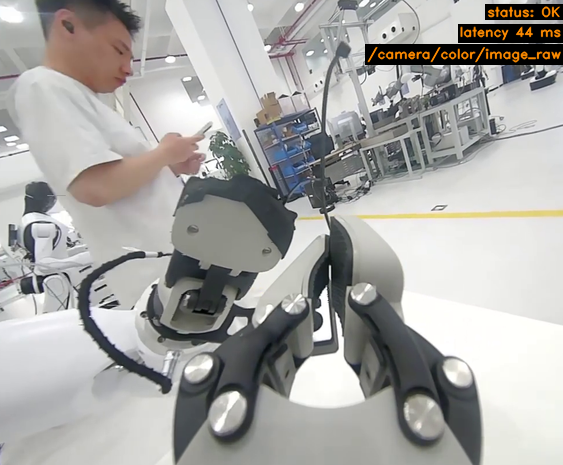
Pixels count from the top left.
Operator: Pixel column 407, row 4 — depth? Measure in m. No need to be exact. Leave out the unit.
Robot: 4.6
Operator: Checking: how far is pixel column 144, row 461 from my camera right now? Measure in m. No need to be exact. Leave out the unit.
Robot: 1.4
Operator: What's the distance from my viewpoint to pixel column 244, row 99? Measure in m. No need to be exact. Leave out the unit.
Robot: 4.9
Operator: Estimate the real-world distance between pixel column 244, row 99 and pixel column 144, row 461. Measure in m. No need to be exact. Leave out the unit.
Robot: 5.0
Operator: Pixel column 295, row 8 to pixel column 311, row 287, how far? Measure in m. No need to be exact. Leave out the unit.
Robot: 7.7
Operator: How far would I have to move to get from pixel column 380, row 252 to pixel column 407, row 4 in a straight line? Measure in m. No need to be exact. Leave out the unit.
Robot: 6.7
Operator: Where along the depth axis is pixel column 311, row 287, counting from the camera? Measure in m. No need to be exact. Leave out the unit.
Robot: 0.1
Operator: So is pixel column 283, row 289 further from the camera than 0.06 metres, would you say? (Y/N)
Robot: Y
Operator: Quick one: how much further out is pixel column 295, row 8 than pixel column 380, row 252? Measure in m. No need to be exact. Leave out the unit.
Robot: 5.7
